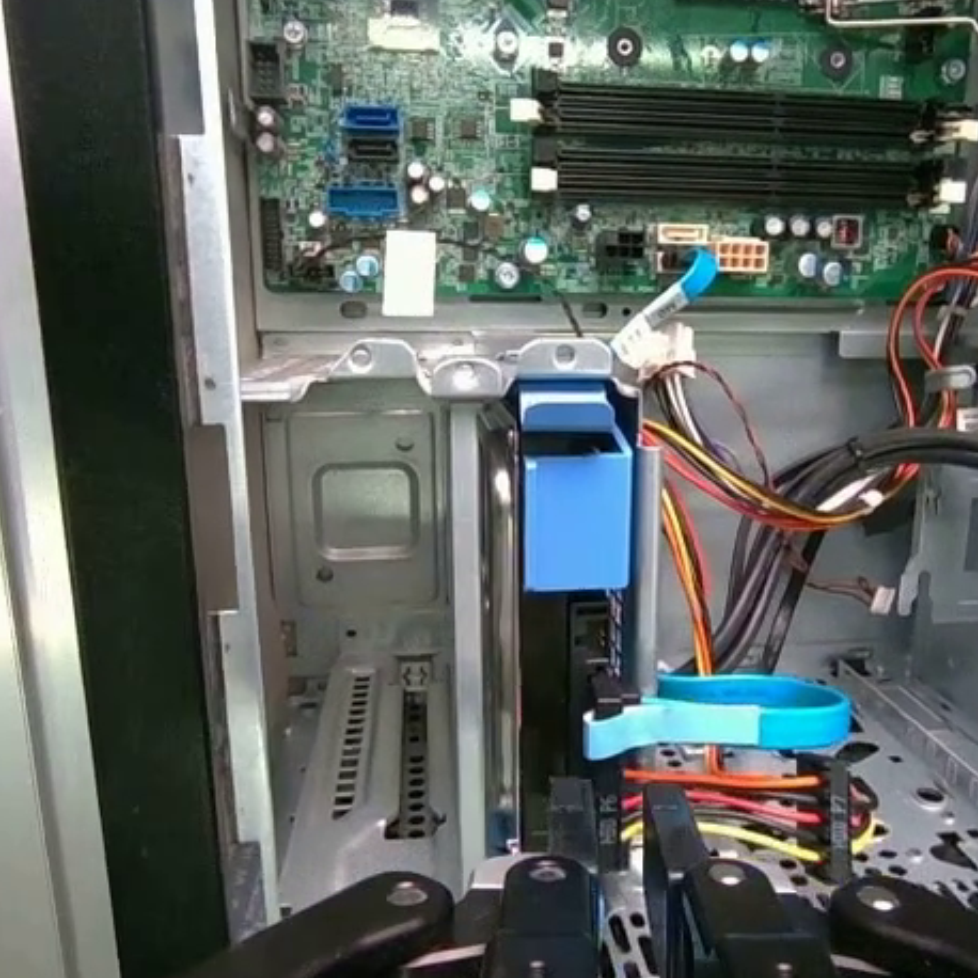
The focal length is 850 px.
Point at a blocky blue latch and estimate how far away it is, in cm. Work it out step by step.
Pixel: (573, 447)
Endpoints: (523, 487), (632, 484)
Size in pixels = sqrt((632 - 523)**2 + (487 - 484)**2) = 109 px
Physical size ~ 2.1 cm
Depth = focal length * physical size / size in pixels = 850 * 2.1 / 109 = 16.4 cm
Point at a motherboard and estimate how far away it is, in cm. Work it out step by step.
Pixel: (584, 127)
Endpoints: (250, 136), (968, 136)
Size in pixels = 968 - 250 = 718 px
Physical size ~ 23.6 cm
Depth = focal length * physical size / size in pixels = 850 * 23.6 / 718 = 27.9 cm
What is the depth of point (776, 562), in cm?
27.9
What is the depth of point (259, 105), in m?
0.26
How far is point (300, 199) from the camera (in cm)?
27.3
